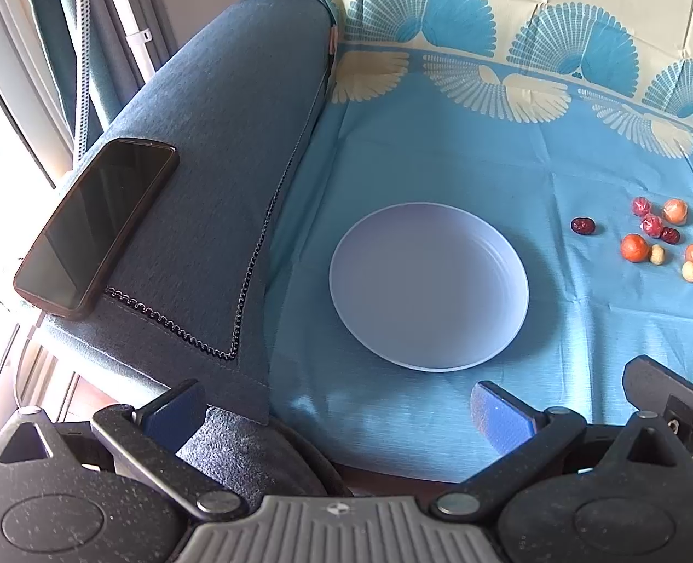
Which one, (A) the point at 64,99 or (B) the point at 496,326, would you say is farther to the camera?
(A) the point at 64,99

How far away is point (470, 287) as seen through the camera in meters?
0.404

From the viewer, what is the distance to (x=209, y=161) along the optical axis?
336 mm

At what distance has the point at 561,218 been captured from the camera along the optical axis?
0.467m

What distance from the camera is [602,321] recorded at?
1.248 ft

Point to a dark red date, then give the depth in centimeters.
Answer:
(583, 227), 44.3 centimeters

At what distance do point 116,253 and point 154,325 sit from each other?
57 millimetres

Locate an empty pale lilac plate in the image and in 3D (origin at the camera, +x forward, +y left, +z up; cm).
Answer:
(428, 286), at (41.0, -8.4, -0.5)

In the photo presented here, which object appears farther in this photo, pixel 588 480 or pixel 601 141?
pixel 601 141

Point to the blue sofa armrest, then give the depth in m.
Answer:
[222, 139], 0.355 m

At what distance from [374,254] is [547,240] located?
21.5cm

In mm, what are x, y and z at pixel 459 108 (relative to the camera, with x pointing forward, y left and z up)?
(594, -181, 277)

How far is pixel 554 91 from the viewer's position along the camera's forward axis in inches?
24.15

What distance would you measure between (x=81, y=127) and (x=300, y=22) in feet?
1.422

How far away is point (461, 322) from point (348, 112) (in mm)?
381

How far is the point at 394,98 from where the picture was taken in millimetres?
610

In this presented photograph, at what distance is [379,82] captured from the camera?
2.085 feet

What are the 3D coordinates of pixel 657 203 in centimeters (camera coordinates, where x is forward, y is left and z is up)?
(47.2, -46.7, 11.8)

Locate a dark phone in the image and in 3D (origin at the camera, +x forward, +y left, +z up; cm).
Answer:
(96, 224), at (25.9, 18.4, 4.3)

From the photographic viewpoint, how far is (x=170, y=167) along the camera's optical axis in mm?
299

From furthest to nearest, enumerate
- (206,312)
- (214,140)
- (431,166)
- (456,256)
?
(431,166), (456,256), (214,140), (206,312)
